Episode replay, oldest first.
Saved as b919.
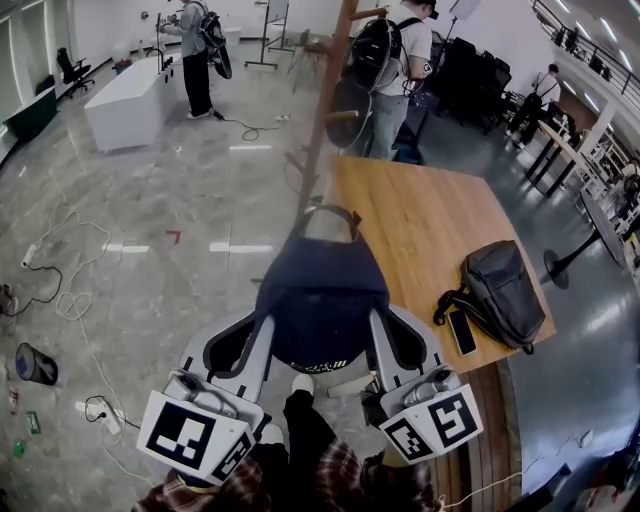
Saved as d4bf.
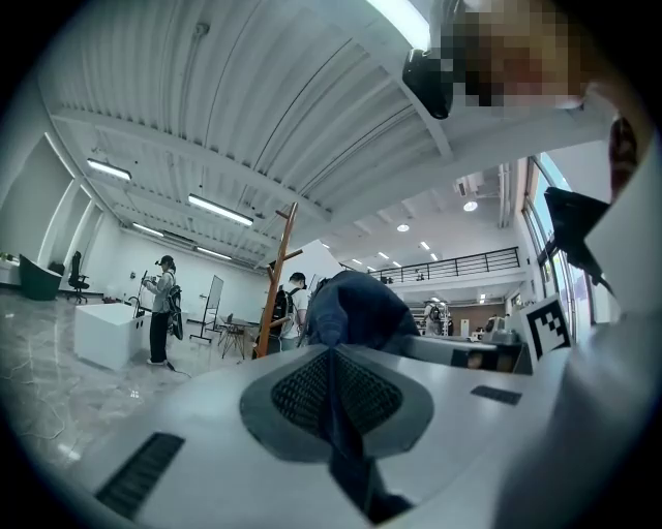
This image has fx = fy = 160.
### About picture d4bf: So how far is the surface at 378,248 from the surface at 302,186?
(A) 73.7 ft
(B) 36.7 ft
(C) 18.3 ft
C

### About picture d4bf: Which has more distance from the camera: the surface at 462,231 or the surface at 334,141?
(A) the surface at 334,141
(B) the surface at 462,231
B

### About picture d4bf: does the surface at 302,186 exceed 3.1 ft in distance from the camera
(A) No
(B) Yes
B

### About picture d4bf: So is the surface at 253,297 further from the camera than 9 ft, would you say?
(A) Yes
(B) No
A

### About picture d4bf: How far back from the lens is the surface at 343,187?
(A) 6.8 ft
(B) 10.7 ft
A

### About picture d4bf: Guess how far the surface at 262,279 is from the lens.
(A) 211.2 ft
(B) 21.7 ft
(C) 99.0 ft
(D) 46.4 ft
B

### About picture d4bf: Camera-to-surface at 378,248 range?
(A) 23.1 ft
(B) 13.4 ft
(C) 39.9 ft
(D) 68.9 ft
A

